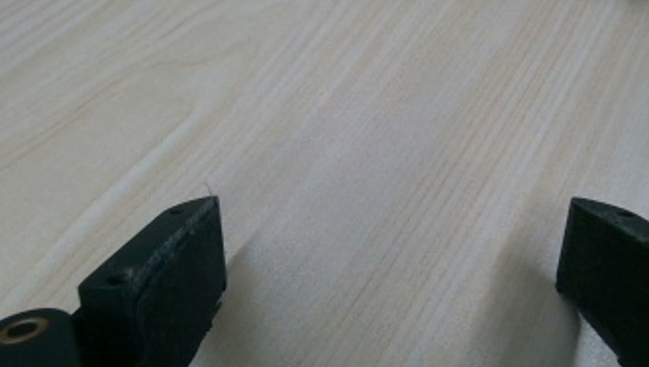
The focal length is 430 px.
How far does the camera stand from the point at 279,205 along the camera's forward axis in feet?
0.373

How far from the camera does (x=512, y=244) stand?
0.340 ft

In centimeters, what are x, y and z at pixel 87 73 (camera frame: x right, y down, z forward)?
(-7.5, -3.5, 14.1)

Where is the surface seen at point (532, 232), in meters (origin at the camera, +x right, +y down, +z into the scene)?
(0.053, 0.013, 0.105)

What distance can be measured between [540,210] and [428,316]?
0.137ft

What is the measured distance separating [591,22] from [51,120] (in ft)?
0.579

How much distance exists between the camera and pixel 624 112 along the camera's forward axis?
121mm

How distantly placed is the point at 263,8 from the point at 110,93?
5.8cm

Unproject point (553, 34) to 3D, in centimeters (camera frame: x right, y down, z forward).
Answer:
(7.7, -5.0, 13.9)

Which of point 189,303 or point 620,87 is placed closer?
point 189,303

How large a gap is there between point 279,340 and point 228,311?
0.014 metres

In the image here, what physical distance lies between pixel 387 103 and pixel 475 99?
2.7 centimetres

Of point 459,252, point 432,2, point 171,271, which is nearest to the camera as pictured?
point 171,271

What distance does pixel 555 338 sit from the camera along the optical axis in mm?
92

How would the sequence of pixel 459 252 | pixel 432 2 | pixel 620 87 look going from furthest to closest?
pixel 432 2 → pixel 620 87 → pixel 459 252

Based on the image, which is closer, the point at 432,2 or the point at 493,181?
the point at 493,181

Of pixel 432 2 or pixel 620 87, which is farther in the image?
pixel 432 2

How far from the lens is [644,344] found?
0.065m

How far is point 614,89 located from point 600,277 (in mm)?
79

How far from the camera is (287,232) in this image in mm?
110

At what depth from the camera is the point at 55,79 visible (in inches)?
5.55

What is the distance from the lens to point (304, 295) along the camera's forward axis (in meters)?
0.101

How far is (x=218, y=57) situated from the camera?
0.142 m
